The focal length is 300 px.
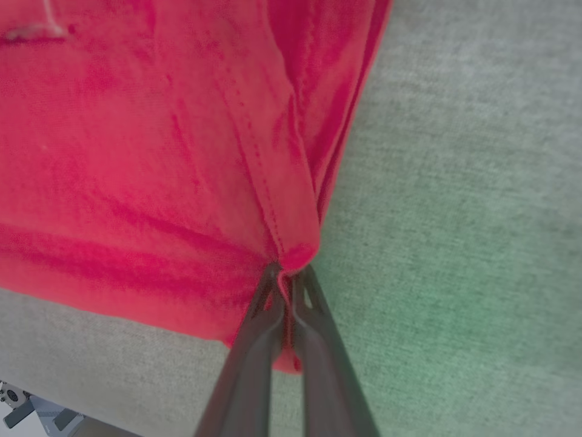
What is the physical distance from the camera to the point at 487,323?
0.294 feet

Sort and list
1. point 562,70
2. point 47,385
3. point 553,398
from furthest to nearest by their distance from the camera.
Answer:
point 47,385, point 553,398, point 562,70

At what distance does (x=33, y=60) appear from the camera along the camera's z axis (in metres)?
0.085

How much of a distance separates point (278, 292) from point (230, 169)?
38 millimetres

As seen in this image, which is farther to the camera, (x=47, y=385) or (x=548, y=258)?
(x=47, y=385)

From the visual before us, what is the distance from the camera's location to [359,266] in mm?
92

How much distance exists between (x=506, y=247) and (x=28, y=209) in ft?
0.515

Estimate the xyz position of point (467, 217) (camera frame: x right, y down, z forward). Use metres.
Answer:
(0.048, 0.000, 0.082)

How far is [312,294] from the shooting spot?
0.083 meters

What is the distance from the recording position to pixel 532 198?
0.255ft

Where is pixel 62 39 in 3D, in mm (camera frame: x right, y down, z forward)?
(-66, -52, 81)

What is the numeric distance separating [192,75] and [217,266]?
0.189ft

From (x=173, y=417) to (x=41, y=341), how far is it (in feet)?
0.245

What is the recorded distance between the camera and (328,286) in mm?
96

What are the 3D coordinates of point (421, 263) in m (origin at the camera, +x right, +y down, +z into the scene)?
(0.038, 0.013, 0.088)

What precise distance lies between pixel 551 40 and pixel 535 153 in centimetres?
2.6

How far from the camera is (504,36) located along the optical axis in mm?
70

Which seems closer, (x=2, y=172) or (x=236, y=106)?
(x=236, y=106)

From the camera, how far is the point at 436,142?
78 mm

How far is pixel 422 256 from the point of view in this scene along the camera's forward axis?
3.44 inches

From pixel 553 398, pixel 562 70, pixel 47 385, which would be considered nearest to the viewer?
pixel 562 70

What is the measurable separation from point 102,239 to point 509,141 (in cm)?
12.7
